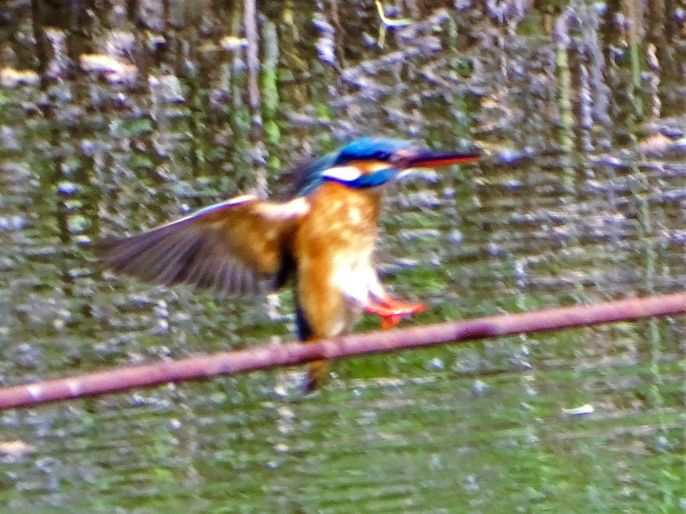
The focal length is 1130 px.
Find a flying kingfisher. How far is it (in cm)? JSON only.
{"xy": [293, 242], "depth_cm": 52.6}
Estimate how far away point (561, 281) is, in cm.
57.4
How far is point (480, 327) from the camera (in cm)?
42.0
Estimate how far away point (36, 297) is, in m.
0.561
